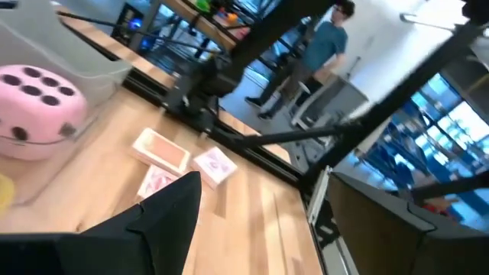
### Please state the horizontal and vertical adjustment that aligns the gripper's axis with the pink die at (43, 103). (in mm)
left by 225 millimetres, up by 3 millimetres

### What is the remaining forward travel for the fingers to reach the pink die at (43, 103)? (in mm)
158 millimetres

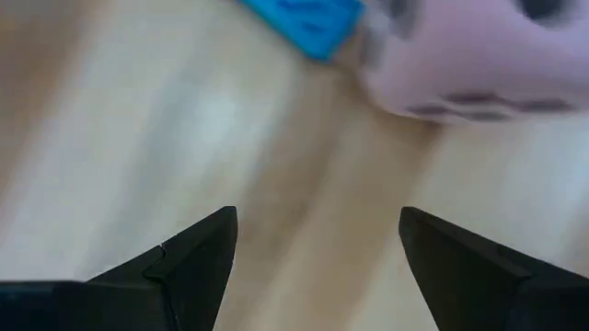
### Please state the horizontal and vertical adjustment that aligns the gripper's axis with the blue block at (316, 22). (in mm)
left by 1 millimetre, up by 72 millimetres

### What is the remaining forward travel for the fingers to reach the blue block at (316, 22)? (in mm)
57 millimetres

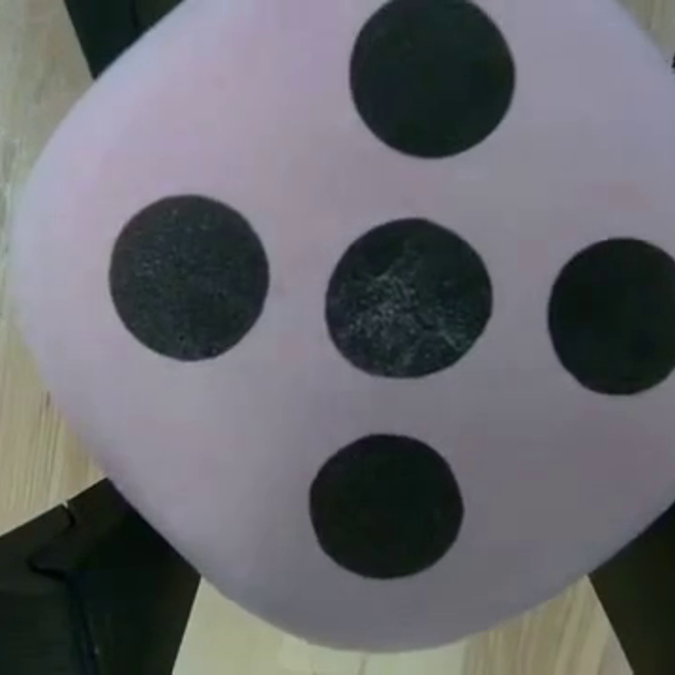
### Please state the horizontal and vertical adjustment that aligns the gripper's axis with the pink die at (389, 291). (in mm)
left by 5 millimetres, up by 38 millimetres

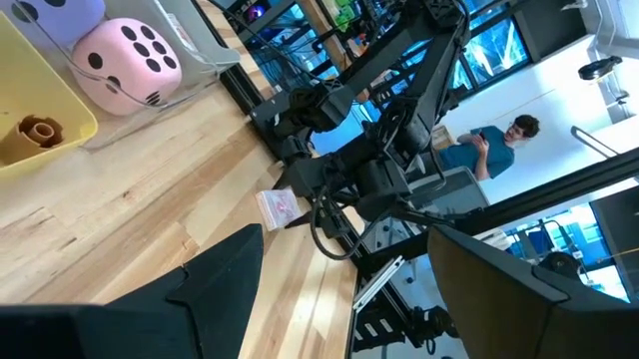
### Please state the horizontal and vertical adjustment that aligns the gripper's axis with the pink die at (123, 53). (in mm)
left by 214 millimetres, up by 68 millimetres

